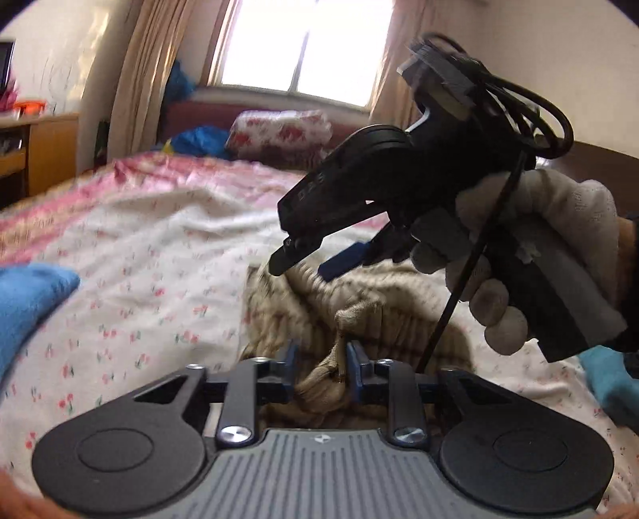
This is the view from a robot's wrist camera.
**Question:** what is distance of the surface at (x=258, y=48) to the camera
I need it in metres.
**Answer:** About 1.943m.

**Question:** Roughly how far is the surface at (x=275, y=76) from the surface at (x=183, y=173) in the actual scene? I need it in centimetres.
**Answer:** That's roughly 185.8cm.

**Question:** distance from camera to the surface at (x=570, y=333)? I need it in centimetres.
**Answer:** 9.6cm, roughly.

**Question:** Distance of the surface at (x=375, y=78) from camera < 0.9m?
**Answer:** No

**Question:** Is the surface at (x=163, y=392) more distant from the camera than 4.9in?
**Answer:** No

